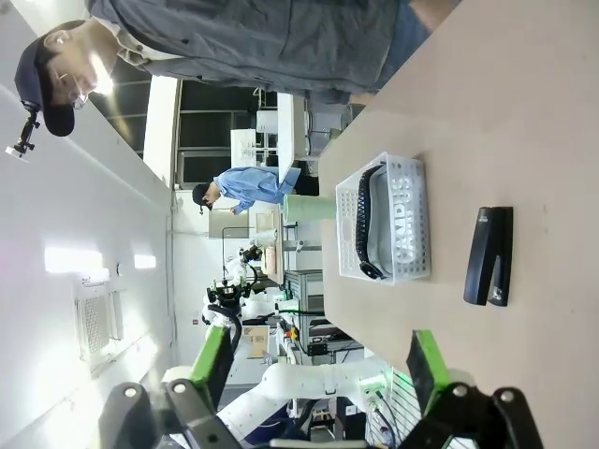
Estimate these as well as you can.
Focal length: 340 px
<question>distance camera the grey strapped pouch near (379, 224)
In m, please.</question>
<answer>0.543 m</answer>
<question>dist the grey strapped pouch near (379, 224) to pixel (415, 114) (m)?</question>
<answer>0.219 m</answer>
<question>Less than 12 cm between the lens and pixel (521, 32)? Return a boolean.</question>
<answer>false</answer>
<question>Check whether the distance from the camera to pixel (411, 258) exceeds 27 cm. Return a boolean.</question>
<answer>true</answer>
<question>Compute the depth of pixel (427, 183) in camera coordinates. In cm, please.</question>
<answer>55.7 cm</answer>
